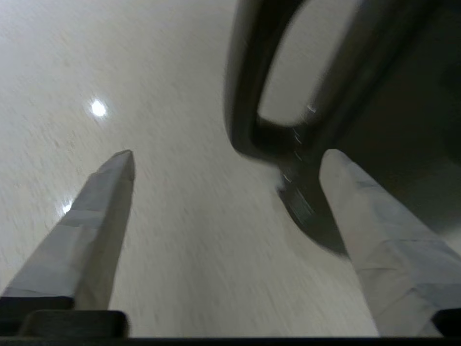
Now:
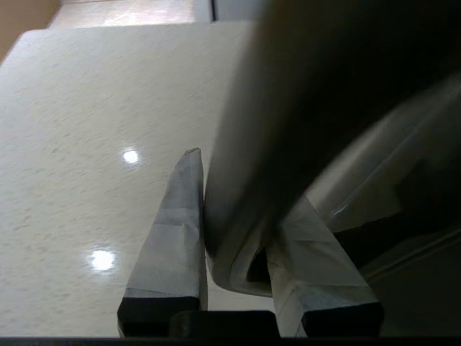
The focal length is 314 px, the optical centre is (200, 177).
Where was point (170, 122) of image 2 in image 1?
[179, 42]
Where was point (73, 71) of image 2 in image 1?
out of view
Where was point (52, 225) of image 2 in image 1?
[78, 129]
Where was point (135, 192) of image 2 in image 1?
[153, 101]
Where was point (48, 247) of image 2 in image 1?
[77, 146]
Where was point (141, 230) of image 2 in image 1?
[162, 131]
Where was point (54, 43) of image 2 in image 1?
out of view
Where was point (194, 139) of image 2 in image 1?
[203, 57]
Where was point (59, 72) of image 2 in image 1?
out of view
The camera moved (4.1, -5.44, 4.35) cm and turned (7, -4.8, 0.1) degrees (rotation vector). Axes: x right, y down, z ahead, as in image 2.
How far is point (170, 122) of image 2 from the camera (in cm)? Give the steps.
Match in image 1: (179, 42)
Lens distortion: small
With the camera's turn undone = (179, 42) rotated by (-7, 4.8, -0.1) degrees = (206, 86)
Parallax in x = 206 − 170 = 36 px
Pixels from centre = 206 − 200 = 6 px
Depth = (focal length × move right − pixels from centre × move ahead) / parallax = (314 × 4.1 − 6 × 4.35) / 36 = (1287.4 − 26.1) / 36 = 1261.3 / 36 = 35.0 cm
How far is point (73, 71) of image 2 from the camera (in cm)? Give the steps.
Match in image 1: out of view, so can't triangulate
Depth ≈ 43.3 cm
